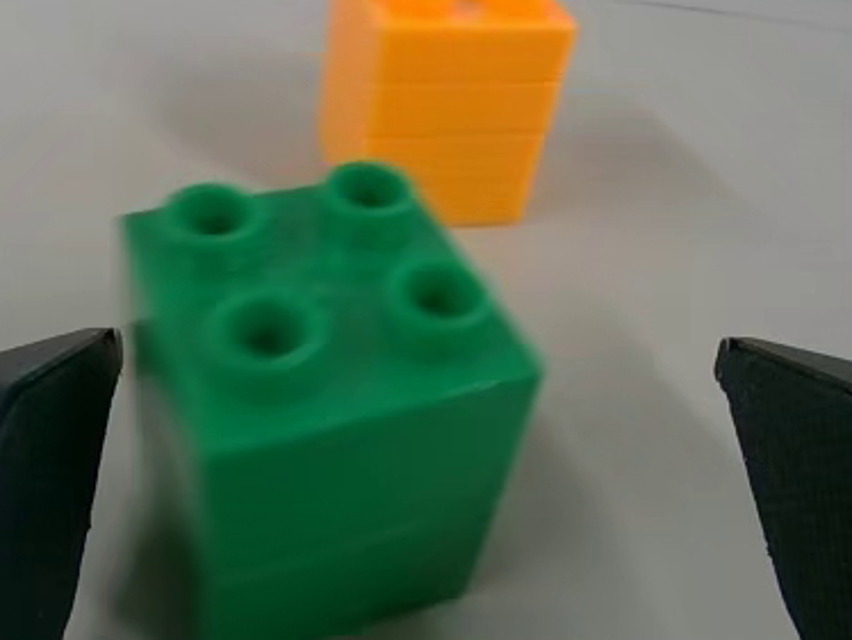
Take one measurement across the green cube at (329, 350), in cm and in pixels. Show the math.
Real size ≈ 5.3 cm
Edge pixels: (326, 638), (331, 168)
Apparent size = √((331 - 326)² + (638 - 168)²) = 470 px
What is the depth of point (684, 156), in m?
0.192
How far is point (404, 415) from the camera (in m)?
0.082
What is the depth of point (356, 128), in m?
0.156
